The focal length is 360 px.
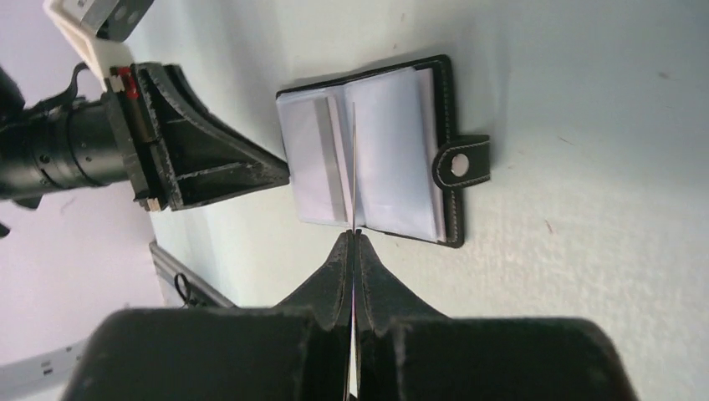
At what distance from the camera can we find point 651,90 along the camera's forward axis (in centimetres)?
13.1

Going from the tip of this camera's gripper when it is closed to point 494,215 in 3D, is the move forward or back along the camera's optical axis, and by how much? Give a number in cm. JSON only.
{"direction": "forward", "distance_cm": 3.8}

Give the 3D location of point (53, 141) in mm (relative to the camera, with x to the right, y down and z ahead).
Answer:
(-201, -39, 235)

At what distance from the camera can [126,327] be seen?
0.105 feet

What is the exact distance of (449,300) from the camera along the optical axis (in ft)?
0.738

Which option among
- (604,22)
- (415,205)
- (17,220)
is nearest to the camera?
(604,22)

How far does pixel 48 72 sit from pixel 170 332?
0.801 meters

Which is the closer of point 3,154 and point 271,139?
point 3,154

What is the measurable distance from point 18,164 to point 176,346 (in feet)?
0.953

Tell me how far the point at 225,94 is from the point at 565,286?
0.331 m

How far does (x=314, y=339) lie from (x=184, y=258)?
2.135ft

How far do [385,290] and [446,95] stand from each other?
0.126 meters

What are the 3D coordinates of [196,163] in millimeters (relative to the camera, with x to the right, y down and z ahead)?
(-116, -27, 260)

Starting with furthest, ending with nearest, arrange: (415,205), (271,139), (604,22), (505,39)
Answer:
1. (271,139)
2. (415,205)
3. (505,39)
4. (604,22)

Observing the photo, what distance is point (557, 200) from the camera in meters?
0.164

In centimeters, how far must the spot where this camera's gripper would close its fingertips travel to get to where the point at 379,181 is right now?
8.0

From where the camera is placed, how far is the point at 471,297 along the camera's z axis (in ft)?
0.698

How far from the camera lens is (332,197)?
0.841 ft

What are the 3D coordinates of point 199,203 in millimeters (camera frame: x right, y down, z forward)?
(-116, 2, 263)

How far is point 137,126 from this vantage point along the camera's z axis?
0.238 meters

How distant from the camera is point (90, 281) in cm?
70.4

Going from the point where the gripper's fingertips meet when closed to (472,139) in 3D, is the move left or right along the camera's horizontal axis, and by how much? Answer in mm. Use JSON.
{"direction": "right", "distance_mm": 58}

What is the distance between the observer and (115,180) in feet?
0.838

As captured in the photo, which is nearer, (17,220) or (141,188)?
(141,188)

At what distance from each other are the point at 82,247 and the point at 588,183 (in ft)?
2.713

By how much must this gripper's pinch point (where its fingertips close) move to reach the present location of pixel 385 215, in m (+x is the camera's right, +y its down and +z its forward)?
(0.019, -0.008, 0.077)

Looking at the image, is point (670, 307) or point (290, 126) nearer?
point (670, 307)
